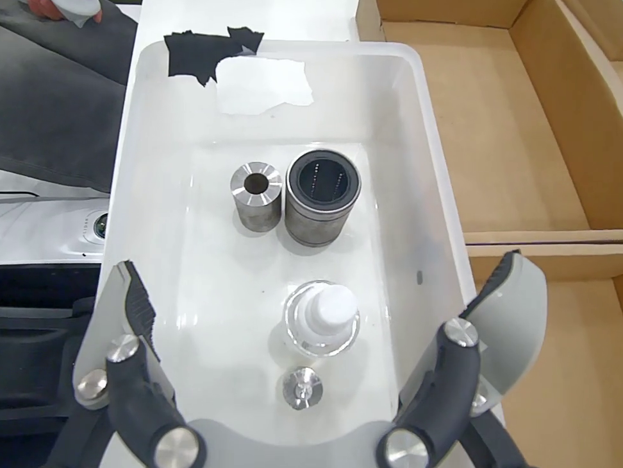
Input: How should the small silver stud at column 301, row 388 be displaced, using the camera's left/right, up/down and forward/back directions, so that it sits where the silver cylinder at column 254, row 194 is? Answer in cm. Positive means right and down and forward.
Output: (-3.5, -12.3, 4.2)
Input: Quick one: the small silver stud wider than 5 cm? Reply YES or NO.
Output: NO
